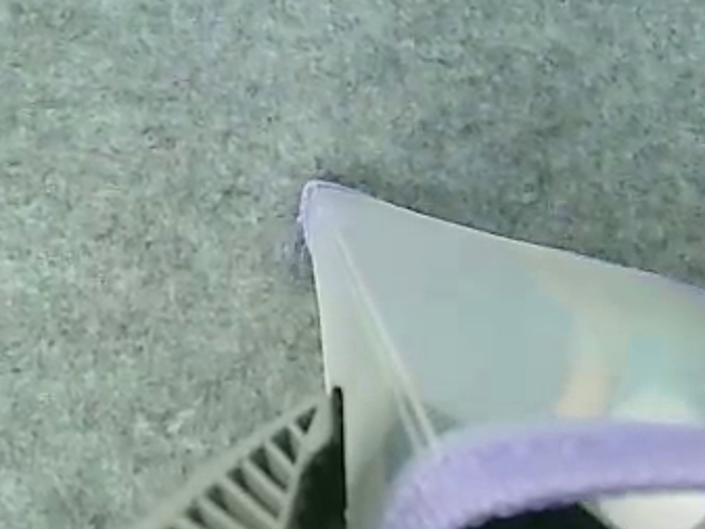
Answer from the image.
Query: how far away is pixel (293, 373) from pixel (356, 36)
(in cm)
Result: 11.1cm
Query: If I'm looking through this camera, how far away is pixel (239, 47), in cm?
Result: 30.3cm
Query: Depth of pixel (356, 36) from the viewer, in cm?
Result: 30.8cm
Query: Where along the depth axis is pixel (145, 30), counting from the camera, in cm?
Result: 30.1cm
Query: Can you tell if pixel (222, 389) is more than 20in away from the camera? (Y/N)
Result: N
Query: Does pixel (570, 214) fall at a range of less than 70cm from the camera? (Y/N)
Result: Y
